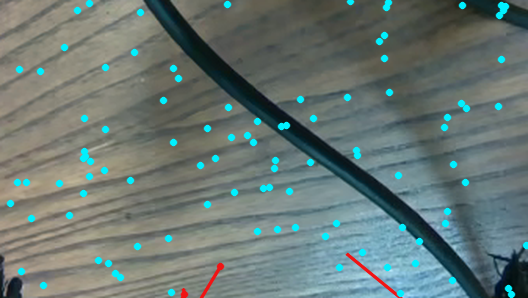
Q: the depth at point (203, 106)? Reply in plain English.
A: The depth at point (203, 106) is 0.156 meters.
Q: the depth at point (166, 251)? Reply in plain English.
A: The camera is separated from point (166, 251) by 0.183 meters.
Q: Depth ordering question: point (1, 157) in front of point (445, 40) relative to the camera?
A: No.
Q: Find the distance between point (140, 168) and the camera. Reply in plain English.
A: From where the picture was taken, point (140, 168) is about 0.170 meters away.
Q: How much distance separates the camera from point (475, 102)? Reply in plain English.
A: Measured from the camera, point (475, 102) is 0.141 meters away.
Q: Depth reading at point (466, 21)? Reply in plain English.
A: The camera sees point (466, 21) at a depth of 0.132 meters.
